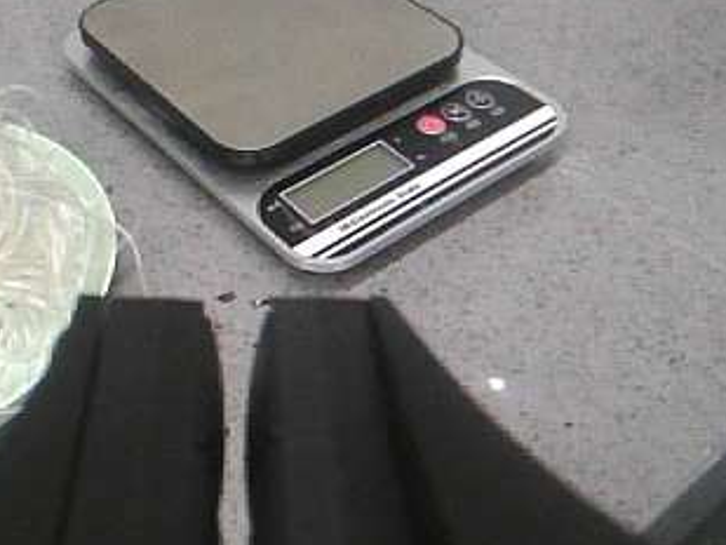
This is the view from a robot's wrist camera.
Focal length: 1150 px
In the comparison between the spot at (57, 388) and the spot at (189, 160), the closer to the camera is the spot at (57, 388).
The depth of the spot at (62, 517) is 8 centimeters.
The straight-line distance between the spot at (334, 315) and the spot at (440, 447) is 3 centimeters.
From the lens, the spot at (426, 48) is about 51 centimeters away.
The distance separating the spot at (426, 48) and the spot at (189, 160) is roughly 12 centimeters.
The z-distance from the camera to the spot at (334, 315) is 11 centimeters.
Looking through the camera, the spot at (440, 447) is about 9 centimeters away.
